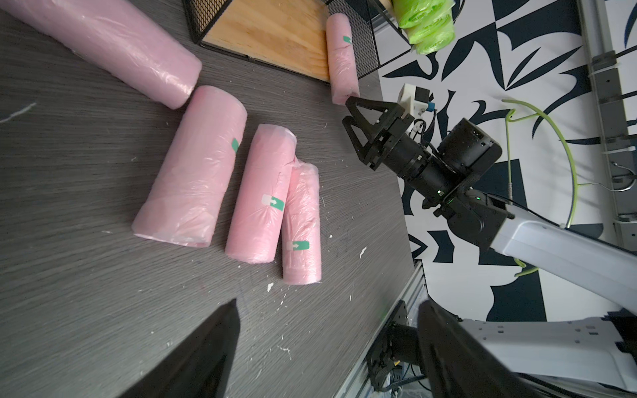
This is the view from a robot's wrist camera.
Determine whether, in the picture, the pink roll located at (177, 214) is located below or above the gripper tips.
above

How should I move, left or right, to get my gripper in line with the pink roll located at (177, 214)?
left

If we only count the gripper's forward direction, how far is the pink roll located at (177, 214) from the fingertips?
7.7 centimetres

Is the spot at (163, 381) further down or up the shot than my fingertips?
down

